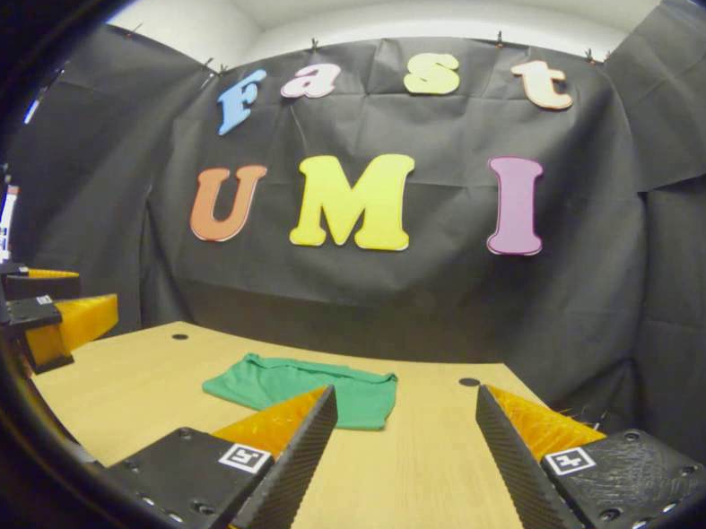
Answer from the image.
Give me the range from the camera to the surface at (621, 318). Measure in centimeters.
Roughly 51.3 centimetres

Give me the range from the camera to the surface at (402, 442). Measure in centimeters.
Roughly 37.7 centimetres

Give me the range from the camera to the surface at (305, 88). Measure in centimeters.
Roughly 90.0 centimetres

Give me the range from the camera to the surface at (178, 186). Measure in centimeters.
Roughly 94.9 centimetres

